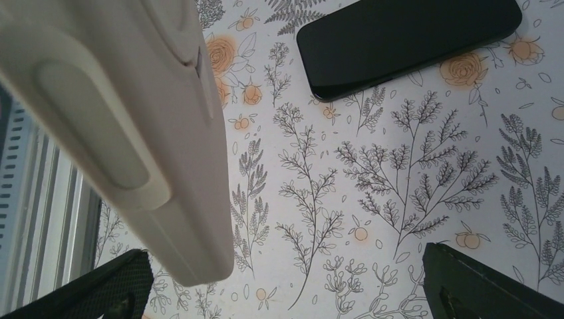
Moving straight along its axis, the tool tip reaches the level of the black phone at (382, 38) after 7 inches.
In the plane normal to the approach direction, the tool must move to align with the black phone at (382, 38) by 3 inches right and 3 inches up.
